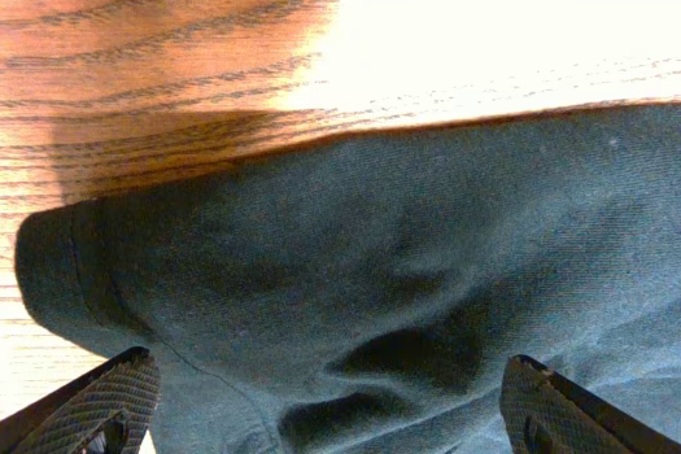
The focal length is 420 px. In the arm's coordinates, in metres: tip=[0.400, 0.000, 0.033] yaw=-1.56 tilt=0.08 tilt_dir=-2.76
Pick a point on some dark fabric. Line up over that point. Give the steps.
Dark fabric: pixel (334, 279)
Going straight down, the gripper lands at: (324, 289)
Error right in the image: about 0.003 m
Error up in the image: about 0.003 m
Image right, in the arm's axes = (cos(yaw), sin(yaw)) = (cos(-1.56), sin(-1.56)) = (0.011, -1.000)
Image up, in the arm's axes = (-sin(yaw), cos(yaw)) = (1.000, 0.011)
Move = error right * image right + error up * image up = 0.003 * (0.011, -1.000) + 0.003 * (1.000, 0.011) = (0.003, -0.003) m
Target = tip + move = (0.400, 0.000) + (0.003, -0.003) = (0.403, -0.003) m
Length of the move = sqrt(0.003^2 + (-0.003)^2) = 0.004 m
Already lined up (within 0.02 m)? 0.004 < 0.02, so yes
